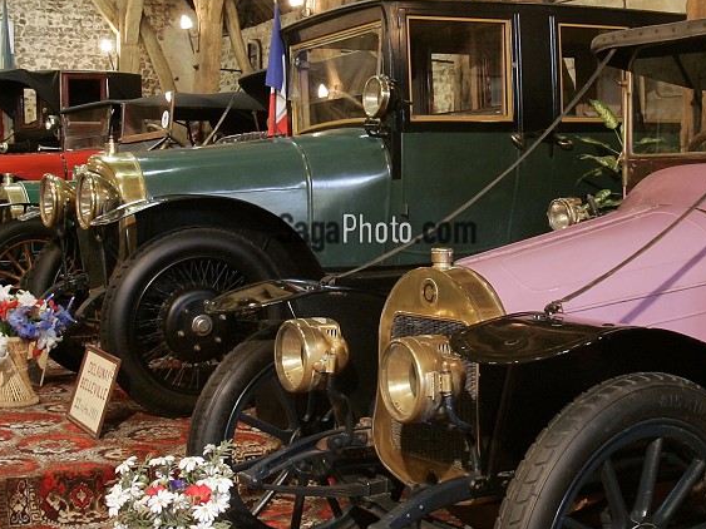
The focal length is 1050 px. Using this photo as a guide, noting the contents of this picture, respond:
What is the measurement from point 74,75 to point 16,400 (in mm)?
5292

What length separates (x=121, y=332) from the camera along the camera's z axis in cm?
424

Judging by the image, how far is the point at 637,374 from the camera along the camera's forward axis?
7.15 feet

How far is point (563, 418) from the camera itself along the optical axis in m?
2.09

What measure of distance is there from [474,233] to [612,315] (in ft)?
7.56

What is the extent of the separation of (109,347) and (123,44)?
38.9 feet

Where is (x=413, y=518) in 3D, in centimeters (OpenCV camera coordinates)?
(13, 54, 224)

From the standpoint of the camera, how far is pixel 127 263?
4289 mm

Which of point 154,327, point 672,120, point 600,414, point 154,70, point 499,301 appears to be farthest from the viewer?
point 154,70

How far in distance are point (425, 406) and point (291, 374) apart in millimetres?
435

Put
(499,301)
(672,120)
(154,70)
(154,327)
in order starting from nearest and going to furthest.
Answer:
(499,301), (672,120), (154,327), (154,70)

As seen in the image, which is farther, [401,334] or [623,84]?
[623,84]

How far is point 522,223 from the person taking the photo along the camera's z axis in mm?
4882

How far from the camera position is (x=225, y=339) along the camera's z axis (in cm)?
447

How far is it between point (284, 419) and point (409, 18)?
1.99m

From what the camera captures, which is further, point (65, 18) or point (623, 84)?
point (65, 18)

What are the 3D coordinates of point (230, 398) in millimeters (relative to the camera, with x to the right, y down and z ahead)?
(-345, 375, 2990)

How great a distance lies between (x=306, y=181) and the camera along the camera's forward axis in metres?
4.59

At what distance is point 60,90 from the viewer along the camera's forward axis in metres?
9.35

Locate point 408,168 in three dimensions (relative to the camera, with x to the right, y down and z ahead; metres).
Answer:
(0.25, -0.43, 4.65)

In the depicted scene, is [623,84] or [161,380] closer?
[623,84]

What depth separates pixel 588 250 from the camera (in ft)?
8.88

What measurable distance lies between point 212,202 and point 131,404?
104 cm
